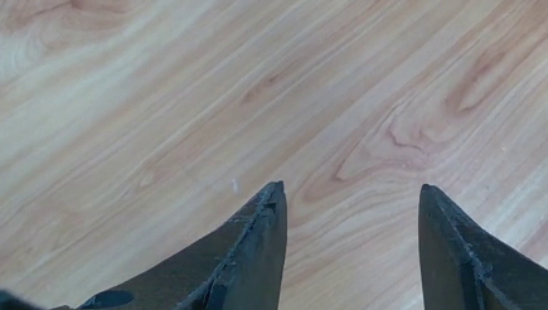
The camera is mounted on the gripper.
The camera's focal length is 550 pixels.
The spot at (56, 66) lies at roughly 322mm from the camera.
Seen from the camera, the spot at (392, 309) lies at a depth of 301mm.
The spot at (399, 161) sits 311mm from the camera.
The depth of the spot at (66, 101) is 320mm.
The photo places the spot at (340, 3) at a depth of 322mm.
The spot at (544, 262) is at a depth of 301mm.
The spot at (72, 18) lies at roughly 325mm from the camera.
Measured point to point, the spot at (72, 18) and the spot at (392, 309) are 244mm apart.
